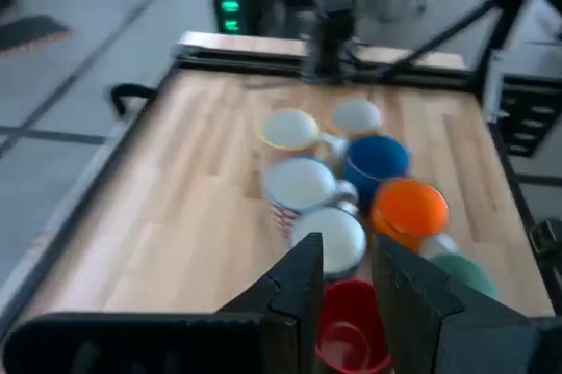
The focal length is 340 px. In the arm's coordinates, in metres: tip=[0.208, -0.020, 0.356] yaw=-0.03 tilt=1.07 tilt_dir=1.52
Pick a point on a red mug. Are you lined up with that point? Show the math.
Red mug: at (352, 348)
Spot straight below the gripper: below the picture
Error right in the picture ≈ 0.031 m
Error up in the picture ≈ 0.048 m
Picture right, in the arm's axes = (cos(yaw), sin(yaw)) = (cos(-0.03), sin(-0.03)) = (1.000, -0.030)
Picture up, in the arm's axes = (-sin(yaw), cos(yaw)) = (0.030, 1.000)
Move = error right × picture right + error up × picture up = 0.031 × (1.000, -0.030) + 0.048 × (0.030, 1.000) = (0.032, 0.047) m
Goal = tip + move = (0.208, -0.020) + (0.032, 0.047) = (0.240, 0.027) m
Length of the move = √(0.032² + 0.047²) = 0.057 m
Lined up (within 0.02 m)? 0.057 ≥ 0.02, so no
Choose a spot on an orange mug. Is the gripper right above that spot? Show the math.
Orange mug: at (409, 214)
Spot straight below the gripper: below the picture
Error right in the picture ≈ 0.100 m
Error up in the picture ≈ 0.182 m
Picture right, in the arm's axes = (cos(yaw), sin(yaw)) = (cos(-0.03), sin(-0.03)) = (1.000, -0.030)
Picture up, in the arm's axes = (-sin(yaw), cos(yaw)) = (0.030, 1.000)
Move = error right × picture right + error up × picture up = 0.100 × (1.000, -0.030) + 0.182 × (0.030, 1.000) = (0.105, 0.179) m
Goal = tip + move = (0.208, -0.020) + (0.105, 0.179) = (0.313, 0.159) m
Length of the move = √(0.105² + 0.179²) = 0.208 m
Lined up (within 0.02 m)? 0.208 ≥ 0.02, so no
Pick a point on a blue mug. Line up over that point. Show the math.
Blue mug: at (377, 160)
Spot straight below the gripper: below the picture
Error right in the picture ≈ 0.075 m
Error up in the picture ≈ 0.286 m
Picture right, in the arm's axes = (cos(yaw), sin(yaw)) = (cos(-0.03), sin(-0.03)) = (1.000, -0.030)
Picture up, in the arm's axes = (-sin(yaw), cos(yaw)) = (0.030, 1.000)
Move = error right × picture right + error up × picture up = 0.075 × (1.000, -0.030) + 0.286 × (0.030, 1.000) = (0.084, 0.284) m
Goal = tip + move = (0.208, -0.020) + (0.084, 0.284) = (0.292, 0.264) m
Length of the move = √(0.084² + 0.284²) = 0.296 m
Already lined up (within 0.02 m)? 0.296 ≥ 0.02, so no
